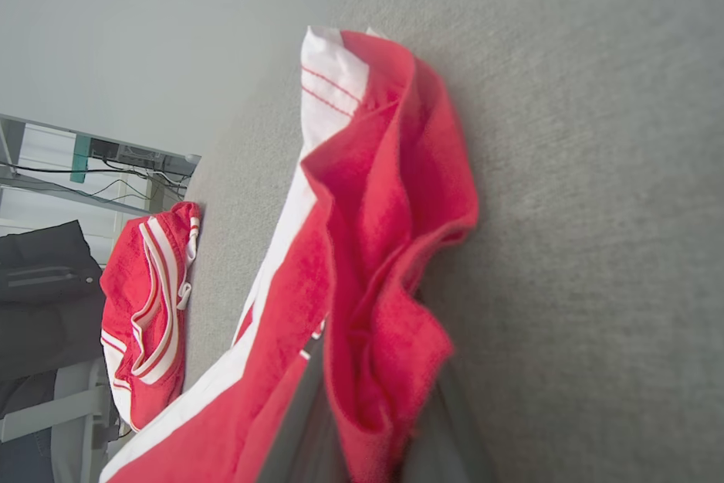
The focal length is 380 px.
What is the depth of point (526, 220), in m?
0.076
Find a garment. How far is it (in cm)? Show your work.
Location: (143, 279)
Endpoints: (131, 427), (154, 215)
Apparent size = √((154 − 131)² + (427 − 215)²) = 213 px
Physical size ≈ 18.9 cm
Depth = focal length × physical size ÷ apparent size = 380 × 18.9 ÷ 213 = 33.7 cm
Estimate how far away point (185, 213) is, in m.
0.319
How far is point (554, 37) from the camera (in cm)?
7.9
